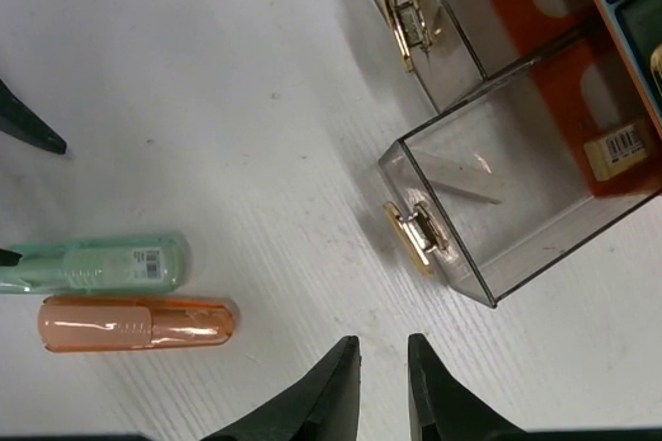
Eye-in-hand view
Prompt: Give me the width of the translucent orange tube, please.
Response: 2.4 cm

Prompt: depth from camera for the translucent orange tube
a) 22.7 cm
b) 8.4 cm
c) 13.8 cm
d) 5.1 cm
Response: a

